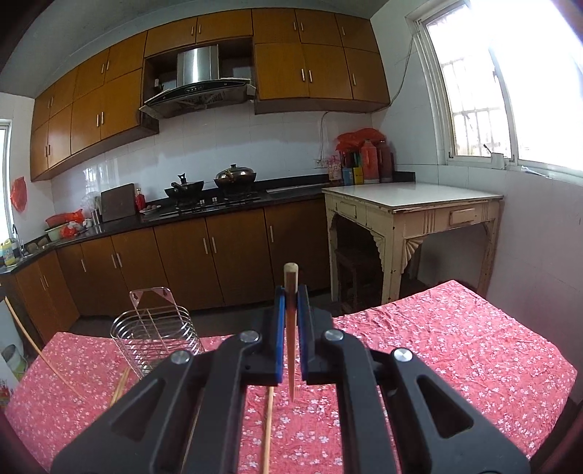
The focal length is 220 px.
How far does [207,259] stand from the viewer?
1.356 meters

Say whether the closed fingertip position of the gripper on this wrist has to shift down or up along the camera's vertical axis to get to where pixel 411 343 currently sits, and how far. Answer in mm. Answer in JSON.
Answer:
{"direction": "down", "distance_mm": 158}

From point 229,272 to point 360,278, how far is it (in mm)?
815

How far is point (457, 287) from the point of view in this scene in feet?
1.526

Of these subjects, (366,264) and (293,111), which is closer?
(366,264)

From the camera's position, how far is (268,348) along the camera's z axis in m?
0.072

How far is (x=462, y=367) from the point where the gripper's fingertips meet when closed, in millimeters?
356

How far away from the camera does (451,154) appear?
1.143 metres

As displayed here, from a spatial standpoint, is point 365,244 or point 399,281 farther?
point 365,244

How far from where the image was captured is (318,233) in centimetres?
145.2

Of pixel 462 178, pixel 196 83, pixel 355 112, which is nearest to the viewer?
pixel 462 178

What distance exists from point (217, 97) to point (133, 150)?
2.963 feet

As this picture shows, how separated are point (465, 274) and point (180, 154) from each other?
2312 mm

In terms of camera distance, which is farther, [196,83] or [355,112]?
[355,112]

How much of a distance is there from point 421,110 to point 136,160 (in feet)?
7.610

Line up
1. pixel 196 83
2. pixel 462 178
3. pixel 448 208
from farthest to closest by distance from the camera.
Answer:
pixel 196 83 > pixel 462 178 > pixel 448 208

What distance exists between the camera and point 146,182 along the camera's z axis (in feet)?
5.305

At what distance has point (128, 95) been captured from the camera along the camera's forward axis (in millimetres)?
1080

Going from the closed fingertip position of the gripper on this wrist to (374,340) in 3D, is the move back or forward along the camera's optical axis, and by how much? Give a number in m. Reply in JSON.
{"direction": "forward", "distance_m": 0.237}

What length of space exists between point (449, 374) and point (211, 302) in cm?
147.1

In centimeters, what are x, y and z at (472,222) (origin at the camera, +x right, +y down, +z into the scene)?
(76.9, -6.6, 71.8)

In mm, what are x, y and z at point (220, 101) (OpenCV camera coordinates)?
(-550, -1069, 1469)

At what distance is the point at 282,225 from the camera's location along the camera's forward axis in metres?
1.392

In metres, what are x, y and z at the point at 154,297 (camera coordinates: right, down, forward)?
(-0.974, 0.427, 1.350)

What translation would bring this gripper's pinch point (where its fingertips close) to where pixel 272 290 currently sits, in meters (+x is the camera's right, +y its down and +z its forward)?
(-0.126, 0.328, 1.387)

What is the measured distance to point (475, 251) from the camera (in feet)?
3.345

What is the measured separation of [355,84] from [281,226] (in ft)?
4.110
